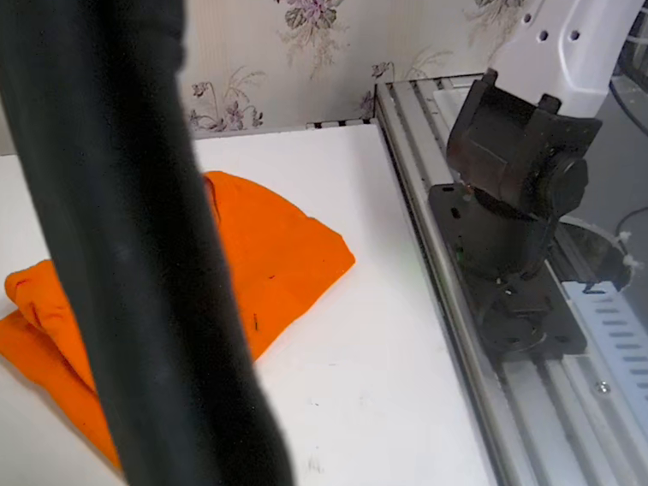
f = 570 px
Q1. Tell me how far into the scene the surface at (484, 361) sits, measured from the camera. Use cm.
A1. 46.1 cm.

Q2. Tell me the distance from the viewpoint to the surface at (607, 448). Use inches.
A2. 16.4 in.

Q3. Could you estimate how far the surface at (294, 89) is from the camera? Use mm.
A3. 770 mm.

